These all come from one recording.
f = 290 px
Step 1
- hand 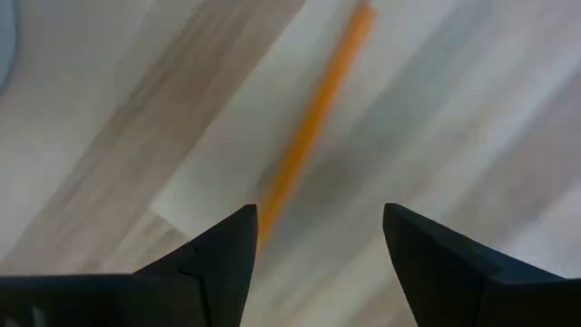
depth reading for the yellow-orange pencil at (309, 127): 12.0 centimeters
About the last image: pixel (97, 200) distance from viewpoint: 12.8 centimeters
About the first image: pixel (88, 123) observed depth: 12.1 centimeters
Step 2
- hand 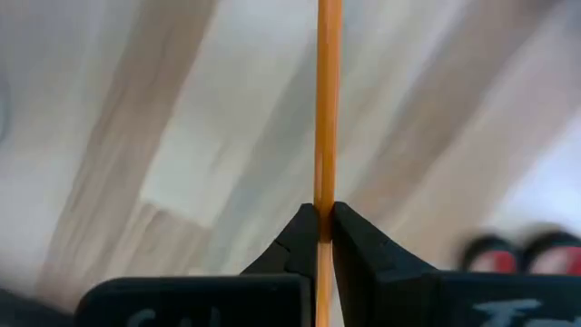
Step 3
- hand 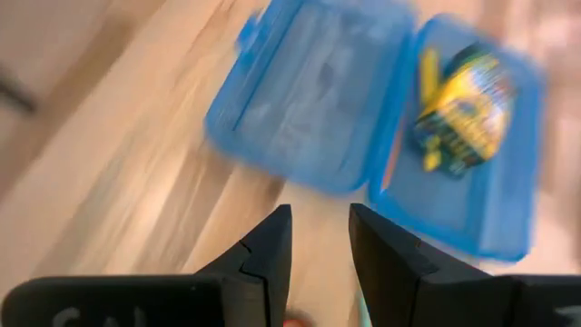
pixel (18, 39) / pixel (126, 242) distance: 19.2 centimeters
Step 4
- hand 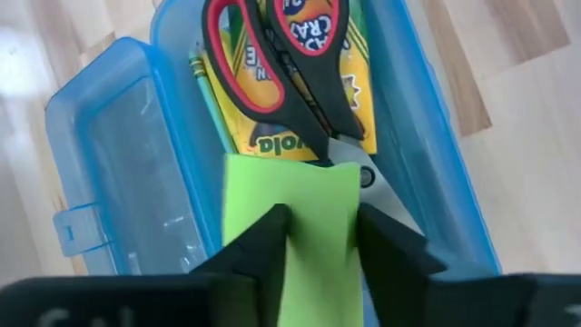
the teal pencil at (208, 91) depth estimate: 18.2 centimeters
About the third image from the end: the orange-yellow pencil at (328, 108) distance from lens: 9.3 centimeters
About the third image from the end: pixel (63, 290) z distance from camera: 18.7 centimeters
